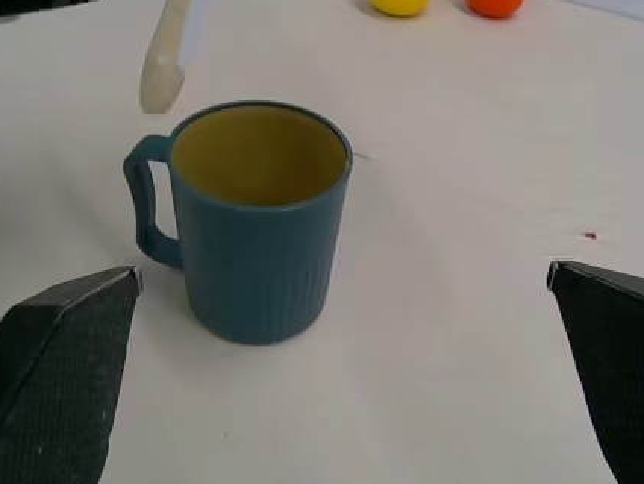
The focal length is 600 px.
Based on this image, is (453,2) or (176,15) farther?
(453,2)

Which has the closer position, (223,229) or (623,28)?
(223,229)

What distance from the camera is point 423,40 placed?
54.7 cm

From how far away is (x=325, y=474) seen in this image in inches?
9.73

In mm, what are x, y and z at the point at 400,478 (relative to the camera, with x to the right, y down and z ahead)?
(32, 97, 247)

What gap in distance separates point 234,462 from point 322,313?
0.087 metres

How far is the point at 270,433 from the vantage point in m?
0.258

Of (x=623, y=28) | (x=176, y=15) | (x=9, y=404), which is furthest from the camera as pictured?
(x=623, y=28)

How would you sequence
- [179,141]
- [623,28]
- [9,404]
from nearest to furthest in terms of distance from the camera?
[9,404] → [179,141] → [623,28]

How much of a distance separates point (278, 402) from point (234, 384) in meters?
0.022

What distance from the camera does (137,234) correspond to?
30.2 cm

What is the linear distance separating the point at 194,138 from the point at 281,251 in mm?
67

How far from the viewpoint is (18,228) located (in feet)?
1.087

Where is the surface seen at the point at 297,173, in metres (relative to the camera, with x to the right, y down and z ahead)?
(-0.012, -0.033, 0.290)

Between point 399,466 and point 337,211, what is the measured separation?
10.9 centimetres

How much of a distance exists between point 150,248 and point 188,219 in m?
0.065

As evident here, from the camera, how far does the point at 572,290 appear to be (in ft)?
0.322

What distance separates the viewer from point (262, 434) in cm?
25.7

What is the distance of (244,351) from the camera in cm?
28.6

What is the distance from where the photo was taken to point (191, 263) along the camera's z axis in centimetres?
26.8

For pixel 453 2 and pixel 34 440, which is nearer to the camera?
pixel 34 440

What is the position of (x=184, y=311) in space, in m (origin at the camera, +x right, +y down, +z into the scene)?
(-0.068, 0.034, 0.299)

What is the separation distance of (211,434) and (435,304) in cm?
13.2
